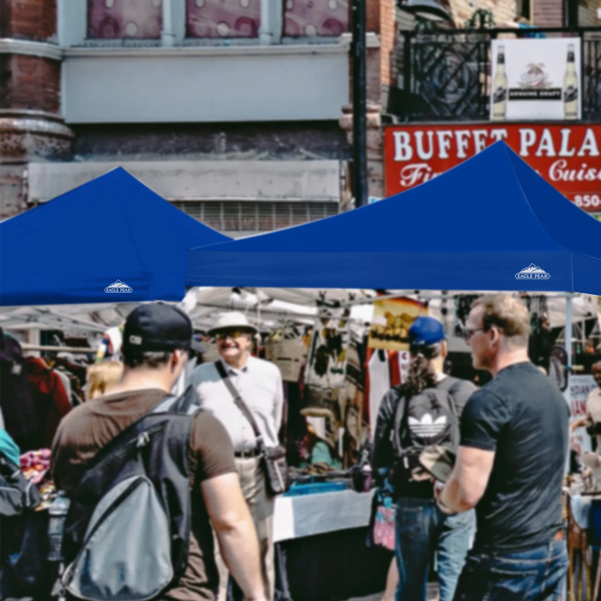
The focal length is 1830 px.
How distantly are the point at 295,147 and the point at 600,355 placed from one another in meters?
6.67

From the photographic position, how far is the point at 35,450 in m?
13.8

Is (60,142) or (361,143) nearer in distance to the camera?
(361,143)

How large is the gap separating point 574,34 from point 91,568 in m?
20.4

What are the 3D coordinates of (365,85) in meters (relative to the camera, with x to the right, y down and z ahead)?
(0.66, -2.19, 18.57)

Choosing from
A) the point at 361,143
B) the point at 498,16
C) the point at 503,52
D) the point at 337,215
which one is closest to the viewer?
the point at 337,215

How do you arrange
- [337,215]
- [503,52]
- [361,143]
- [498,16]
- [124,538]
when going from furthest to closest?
1. [498,16]
2. [503,52]
3. [361,143]
4. [337,215]
5. [124,538]

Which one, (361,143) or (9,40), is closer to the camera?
(361,143)

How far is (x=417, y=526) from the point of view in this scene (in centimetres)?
1135

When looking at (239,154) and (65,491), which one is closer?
(65,491)

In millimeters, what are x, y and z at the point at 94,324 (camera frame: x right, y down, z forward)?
(-1798, 208, 15952)

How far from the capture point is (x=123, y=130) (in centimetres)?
2281

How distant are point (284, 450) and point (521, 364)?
14.0 feet

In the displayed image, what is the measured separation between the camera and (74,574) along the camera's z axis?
6.35m

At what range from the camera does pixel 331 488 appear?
44.0 feet

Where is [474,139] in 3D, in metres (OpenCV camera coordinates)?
(2.06, -1.92, 21.72)

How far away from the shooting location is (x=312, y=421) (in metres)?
14.7

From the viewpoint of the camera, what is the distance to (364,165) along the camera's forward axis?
16770mm

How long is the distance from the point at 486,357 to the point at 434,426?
117 inches

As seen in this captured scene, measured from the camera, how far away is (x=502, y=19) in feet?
86.6

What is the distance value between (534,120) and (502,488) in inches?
557

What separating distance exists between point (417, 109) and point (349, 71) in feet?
3.31

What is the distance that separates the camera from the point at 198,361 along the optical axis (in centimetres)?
1687
